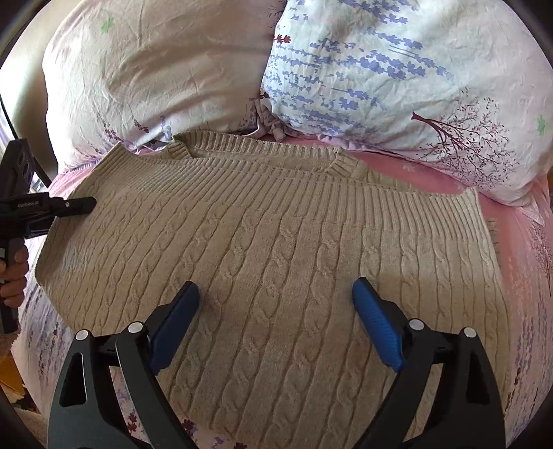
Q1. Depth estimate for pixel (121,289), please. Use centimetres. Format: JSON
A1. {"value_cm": 11.5}

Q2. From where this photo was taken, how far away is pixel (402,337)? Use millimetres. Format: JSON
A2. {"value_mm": 61}

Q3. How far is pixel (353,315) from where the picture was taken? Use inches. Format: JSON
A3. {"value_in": 4.1}

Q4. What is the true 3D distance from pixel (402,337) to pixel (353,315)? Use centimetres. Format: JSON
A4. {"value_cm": 4.3}

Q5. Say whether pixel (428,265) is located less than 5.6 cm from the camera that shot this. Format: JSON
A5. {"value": false}

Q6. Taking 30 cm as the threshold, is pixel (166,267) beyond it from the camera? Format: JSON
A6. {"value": false}

